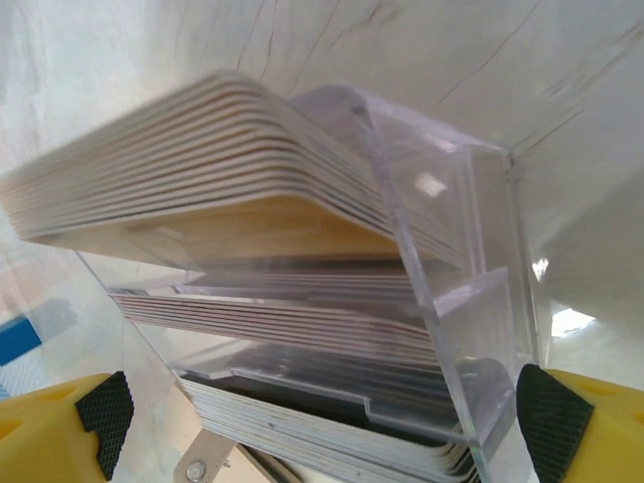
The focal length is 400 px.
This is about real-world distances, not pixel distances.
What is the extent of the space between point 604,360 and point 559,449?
0.131 feet

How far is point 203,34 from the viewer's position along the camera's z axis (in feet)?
0.428

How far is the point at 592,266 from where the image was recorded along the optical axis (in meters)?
0.096

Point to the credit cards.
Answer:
(231, 231)

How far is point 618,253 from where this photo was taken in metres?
0.092

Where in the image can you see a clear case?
[453, 252]

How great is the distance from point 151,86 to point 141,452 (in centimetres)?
37.2

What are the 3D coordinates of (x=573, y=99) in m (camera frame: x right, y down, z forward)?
(0.055, -0.031, 0.084)

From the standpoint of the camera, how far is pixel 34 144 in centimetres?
23.1

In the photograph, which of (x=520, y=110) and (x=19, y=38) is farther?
(x=19, y=38)

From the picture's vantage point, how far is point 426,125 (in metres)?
0.103

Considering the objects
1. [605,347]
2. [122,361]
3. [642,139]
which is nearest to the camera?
[642,139]

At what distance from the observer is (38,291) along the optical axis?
347 mm

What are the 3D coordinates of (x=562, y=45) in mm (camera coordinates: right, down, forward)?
(51, -41, 81)

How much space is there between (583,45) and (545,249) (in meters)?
0.047

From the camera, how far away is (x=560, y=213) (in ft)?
0.312

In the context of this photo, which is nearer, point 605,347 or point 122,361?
point 605,347

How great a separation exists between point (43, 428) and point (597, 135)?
0.398 ft

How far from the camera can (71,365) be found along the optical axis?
0.393 metres
